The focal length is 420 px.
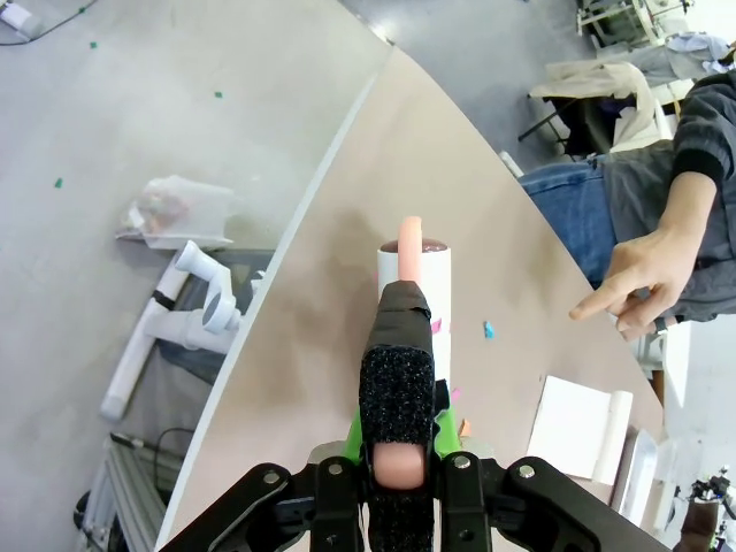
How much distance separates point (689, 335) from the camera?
1355mm

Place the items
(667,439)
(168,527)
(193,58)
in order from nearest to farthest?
(168,527), (193,58), (667,439)

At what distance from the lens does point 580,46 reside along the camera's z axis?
342.7 centimetres

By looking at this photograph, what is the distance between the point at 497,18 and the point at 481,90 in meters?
0.792

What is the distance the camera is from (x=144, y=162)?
0.941 m

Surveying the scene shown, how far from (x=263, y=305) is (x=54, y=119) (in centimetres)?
100.1

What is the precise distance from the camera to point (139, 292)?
0.919 metres

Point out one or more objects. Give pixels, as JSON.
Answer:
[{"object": "lint roller", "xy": [437, 286]}]

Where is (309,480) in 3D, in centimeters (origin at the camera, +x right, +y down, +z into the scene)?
(-1.5, 5.0, 9.8)

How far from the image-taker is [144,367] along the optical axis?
2.956 ft

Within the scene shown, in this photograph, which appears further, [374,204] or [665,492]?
[665,492]

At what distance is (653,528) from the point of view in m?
1.736

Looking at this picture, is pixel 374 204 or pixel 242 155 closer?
pixel 374 204

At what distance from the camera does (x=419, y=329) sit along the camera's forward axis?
0.362ft

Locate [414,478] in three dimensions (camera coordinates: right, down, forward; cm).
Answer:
(1.2, 5.0, 9.8)

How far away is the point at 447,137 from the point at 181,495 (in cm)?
33.0

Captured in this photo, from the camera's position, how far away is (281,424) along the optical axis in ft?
0.750

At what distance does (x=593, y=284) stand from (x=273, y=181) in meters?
0.904
